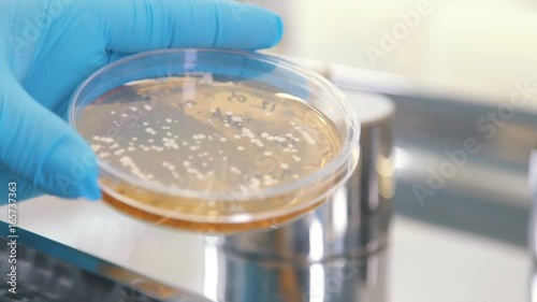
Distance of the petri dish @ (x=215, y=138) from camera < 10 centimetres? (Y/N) N
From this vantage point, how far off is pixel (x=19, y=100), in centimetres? 31.4 centimetres
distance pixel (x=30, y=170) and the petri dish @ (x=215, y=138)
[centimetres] 5.8 centimetres
